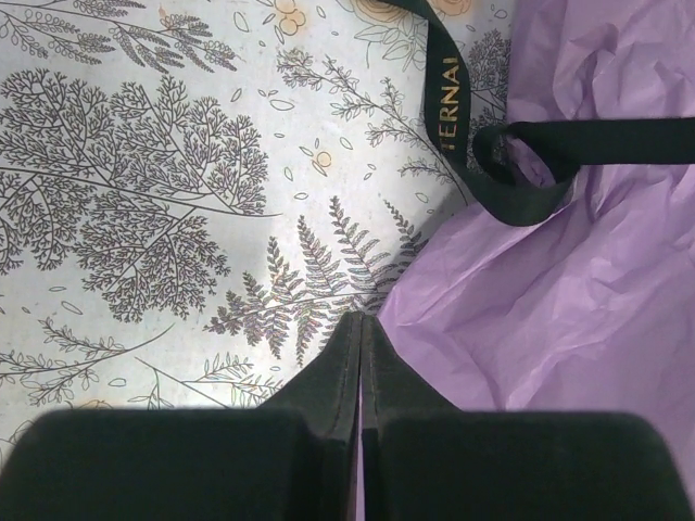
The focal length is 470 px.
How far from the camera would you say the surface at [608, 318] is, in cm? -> I'd say 20.7 cm.
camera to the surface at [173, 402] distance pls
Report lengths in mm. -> That's 222 mm.
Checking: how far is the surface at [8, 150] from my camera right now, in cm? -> I'd say 18.7 cm.
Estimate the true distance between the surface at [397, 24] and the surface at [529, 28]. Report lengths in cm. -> Around 6.6 cm.
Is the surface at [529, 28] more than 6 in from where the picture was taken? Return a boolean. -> true
